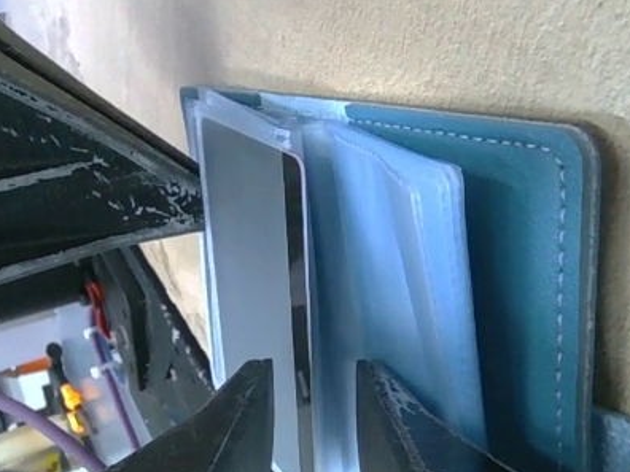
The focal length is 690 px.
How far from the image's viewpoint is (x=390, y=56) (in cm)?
12.2

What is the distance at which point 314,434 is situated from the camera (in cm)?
16.0

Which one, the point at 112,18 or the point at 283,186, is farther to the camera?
the point at 112,18

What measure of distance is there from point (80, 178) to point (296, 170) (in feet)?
0.211

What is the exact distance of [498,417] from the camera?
111mm

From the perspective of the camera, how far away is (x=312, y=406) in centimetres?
15.7

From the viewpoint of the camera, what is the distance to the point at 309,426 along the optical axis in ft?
0.521

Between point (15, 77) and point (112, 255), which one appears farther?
point (112, 255)

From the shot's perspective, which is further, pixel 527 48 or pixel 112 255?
pixel 112 255

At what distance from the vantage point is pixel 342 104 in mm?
135

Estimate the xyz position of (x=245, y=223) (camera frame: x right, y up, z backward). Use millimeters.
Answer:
(-17, 3, -167)

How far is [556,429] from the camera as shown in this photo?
0.328 ft

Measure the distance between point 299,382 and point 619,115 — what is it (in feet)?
0.314

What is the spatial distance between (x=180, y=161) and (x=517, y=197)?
0.110m

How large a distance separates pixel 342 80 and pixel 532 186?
0.055 m

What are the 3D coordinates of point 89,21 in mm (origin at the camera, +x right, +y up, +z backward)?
(-99, 95, -308)

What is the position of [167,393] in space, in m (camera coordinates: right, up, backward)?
(-0.075, -0.080, -0.350)

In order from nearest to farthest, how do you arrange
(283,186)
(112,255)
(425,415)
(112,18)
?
(425,415) < (283,186) < (112,18) < (112,255)

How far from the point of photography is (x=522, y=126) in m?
0.093

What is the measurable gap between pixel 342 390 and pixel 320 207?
1.64 inches

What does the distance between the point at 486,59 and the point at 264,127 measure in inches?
2.32

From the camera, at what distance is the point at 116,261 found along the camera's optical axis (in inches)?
14.54

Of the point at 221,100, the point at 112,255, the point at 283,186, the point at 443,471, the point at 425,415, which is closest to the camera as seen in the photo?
the point at 443,471
